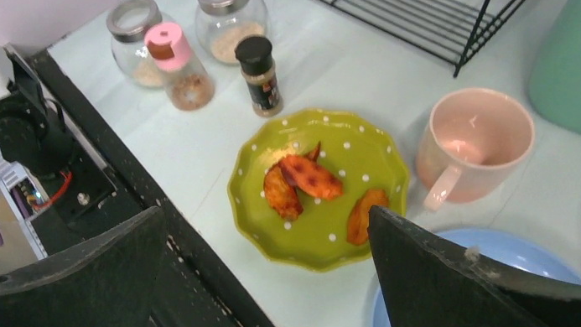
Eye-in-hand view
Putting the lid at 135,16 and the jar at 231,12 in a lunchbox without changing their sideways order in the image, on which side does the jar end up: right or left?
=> right
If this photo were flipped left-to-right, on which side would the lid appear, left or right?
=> right
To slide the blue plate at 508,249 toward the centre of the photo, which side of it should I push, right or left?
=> right
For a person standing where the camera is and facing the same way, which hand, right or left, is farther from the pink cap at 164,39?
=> right
